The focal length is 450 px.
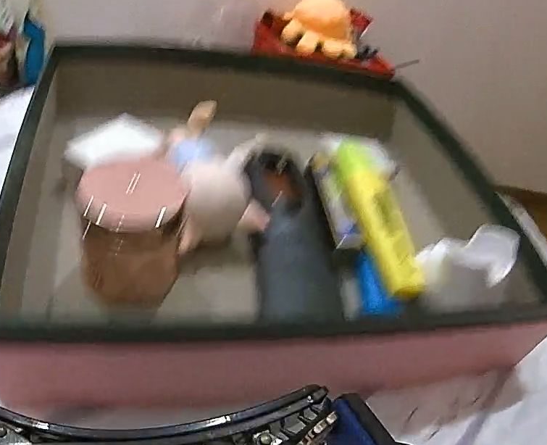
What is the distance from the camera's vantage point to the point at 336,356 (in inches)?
6.34

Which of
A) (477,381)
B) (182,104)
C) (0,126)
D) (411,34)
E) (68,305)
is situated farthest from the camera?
(411,34)

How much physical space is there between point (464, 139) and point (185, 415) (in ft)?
5.914

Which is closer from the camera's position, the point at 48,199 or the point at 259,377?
the point at 259,377

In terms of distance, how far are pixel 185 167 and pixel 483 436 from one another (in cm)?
20.5

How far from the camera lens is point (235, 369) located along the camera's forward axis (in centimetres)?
15.0

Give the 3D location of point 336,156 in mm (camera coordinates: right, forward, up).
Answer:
(40, 275, 41)

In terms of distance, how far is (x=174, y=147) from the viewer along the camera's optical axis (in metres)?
0.242

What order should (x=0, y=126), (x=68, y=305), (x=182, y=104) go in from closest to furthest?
(x=68, y=305) < (x=0, y=126) < (x=182, y=104)

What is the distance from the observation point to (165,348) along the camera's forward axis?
0.133m

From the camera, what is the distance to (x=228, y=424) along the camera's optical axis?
0.100 metres

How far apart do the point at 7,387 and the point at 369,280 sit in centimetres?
17.7

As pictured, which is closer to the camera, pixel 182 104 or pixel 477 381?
pixel 477 381

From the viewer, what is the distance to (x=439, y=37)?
134.2cm

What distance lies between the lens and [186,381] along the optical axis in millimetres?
149

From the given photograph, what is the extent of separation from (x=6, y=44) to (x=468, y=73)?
4.852 ft

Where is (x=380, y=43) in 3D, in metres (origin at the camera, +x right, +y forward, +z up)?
(0.357, 1.294, 0.553)

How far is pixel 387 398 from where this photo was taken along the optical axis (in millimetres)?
196

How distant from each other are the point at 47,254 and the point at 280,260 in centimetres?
11.5

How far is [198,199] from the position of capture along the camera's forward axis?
0.680 feet

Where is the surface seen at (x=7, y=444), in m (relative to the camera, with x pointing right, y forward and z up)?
(-0.060, 0.081, -0.052)

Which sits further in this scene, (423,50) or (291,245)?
(423,50)

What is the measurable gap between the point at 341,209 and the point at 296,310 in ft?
0.244
